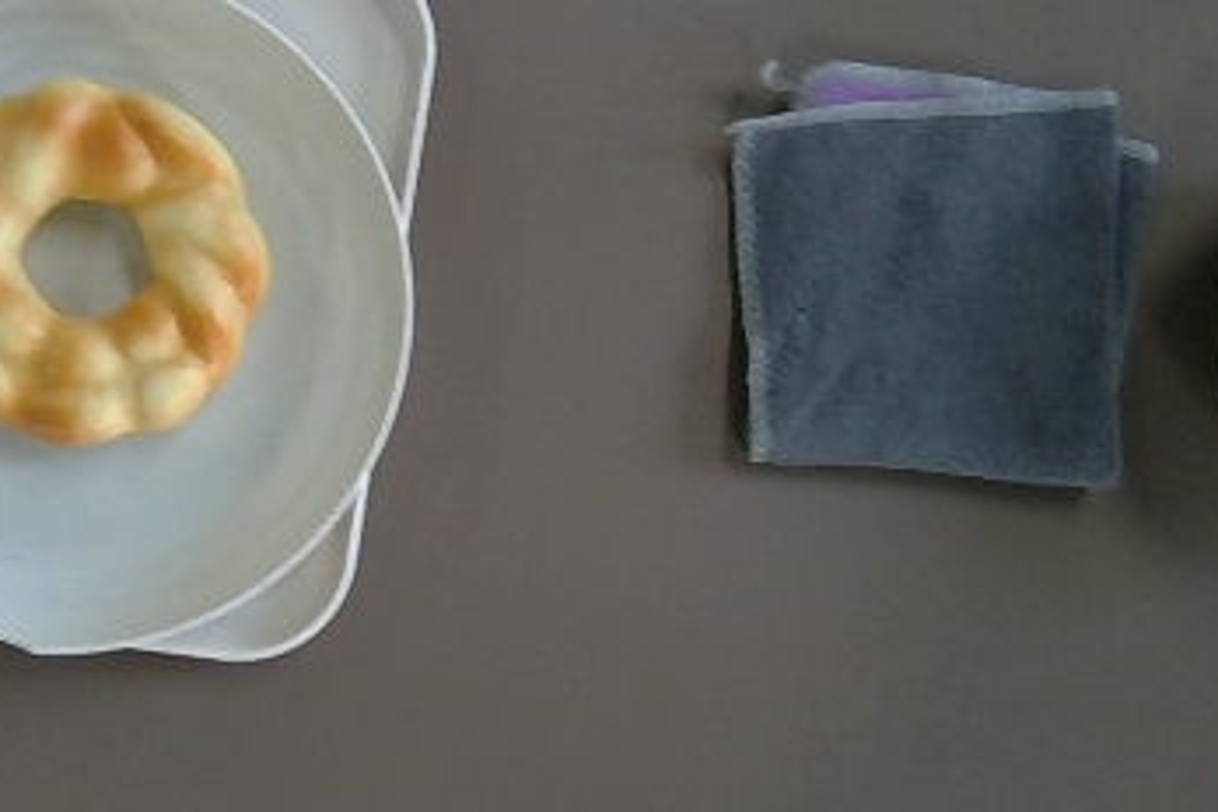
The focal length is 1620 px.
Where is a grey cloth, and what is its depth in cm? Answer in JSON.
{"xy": [939, 225], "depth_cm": 51.1}
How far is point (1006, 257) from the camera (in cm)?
51.4
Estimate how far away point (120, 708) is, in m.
0.492
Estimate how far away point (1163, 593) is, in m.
0.533
